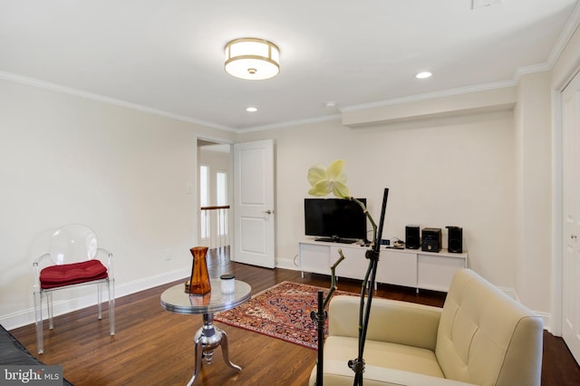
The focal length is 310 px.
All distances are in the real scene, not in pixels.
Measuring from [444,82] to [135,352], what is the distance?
3741 millimetres

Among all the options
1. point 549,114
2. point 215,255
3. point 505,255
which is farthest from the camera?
point 215,255

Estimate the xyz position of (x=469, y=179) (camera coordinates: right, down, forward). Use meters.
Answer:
(2.10, -0.15, 3.59)

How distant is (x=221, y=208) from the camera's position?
21.8 feet

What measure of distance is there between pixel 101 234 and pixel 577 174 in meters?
4.42

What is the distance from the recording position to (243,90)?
3.34 meters

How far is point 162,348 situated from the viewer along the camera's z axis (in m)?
2.45

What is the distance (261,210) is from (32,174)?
2928 mm

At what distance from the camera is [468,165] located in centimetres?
359

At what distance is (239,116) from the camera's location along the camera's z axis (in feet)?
14.7

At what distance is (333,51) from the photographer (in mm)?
2426

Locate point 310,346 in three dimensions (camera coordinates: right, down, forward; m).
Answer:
(0.16, 1.22, 2.44)

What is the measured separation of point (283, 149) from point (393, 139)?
1.74 meters

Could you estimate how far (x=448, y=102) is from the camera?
3432 millimetres

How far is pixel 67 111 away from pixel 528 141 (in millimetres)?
4485

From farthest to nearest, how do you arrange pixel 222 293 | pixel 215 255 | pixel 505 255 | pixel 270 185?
1. pixel 215 255
2. pixel 270 185
3. pixel 505 255
4. pixel 222 293

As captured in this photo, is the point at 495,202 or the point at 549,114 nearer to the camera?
the point at 549,114

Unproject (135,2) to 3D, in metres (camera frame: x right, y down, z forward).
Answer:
(-0.90, -1.11, 1.78)

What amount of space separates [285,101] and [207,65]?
4.27ft

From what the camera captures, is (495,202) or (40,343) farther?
(495,202)

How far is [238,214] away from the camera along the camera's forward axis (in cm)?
532

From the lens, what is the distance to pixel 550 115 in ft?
8.66
